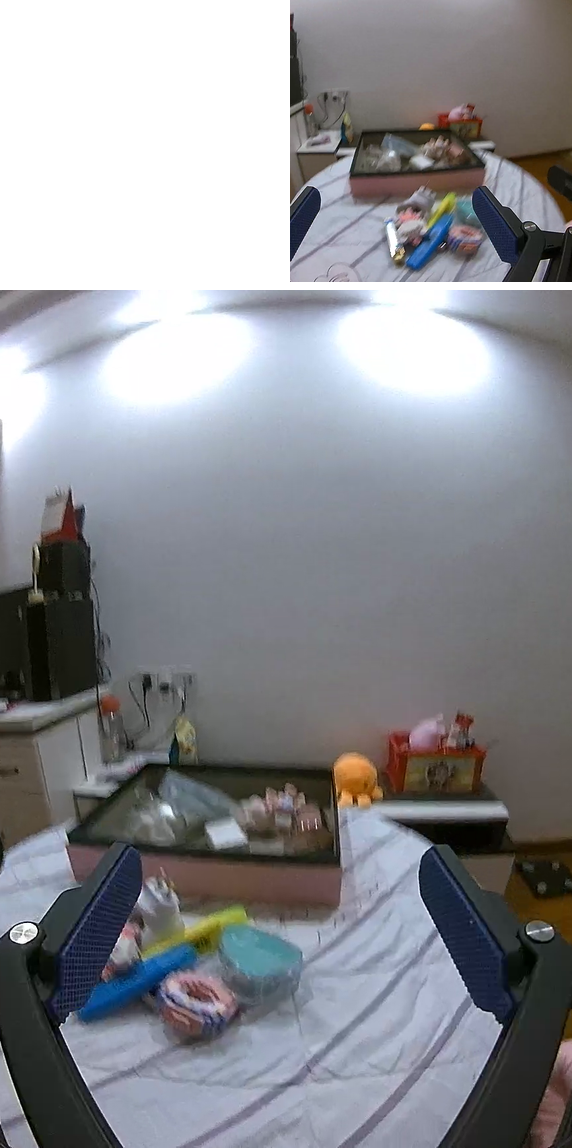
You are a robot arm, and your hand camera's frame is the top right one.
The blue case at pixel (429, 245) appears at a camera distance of 223 millimetres.
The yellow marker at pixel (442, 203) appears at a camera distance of 310 millimetres.
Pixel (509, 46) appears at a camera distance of 1498 millimetres.
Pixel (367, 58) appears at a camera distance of 1245 millimetres.
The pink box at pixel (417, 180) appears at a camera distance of 344 millimetres.
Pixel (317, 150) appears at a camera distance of 1045 millimetres.
